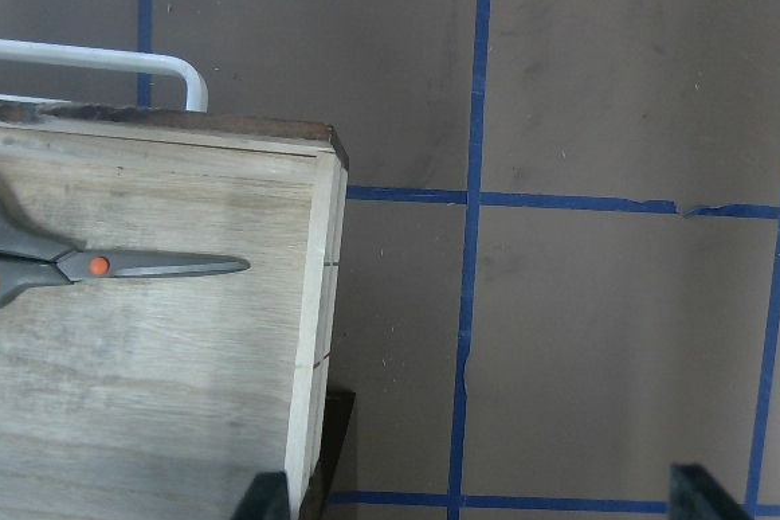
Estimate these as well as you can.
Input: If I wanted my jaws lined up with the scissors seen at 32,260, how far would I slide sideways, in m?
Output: left: 0.23 m
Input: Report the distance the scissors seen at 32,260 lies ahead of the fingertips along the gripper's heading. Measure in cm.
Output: 19 cm
